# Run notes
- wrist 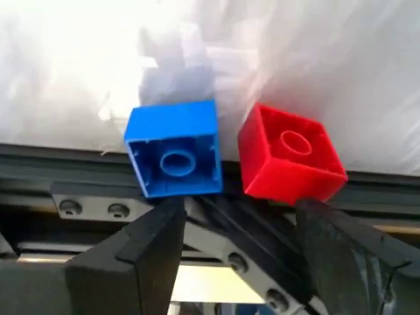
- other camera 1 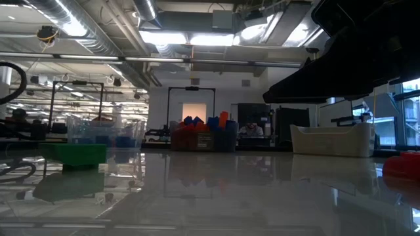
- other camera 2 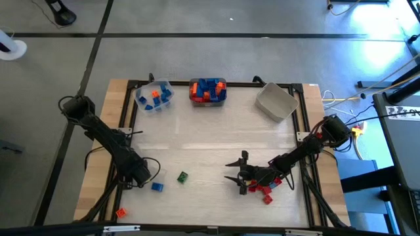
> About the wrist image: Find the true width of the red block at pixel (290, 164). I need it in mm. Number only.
40
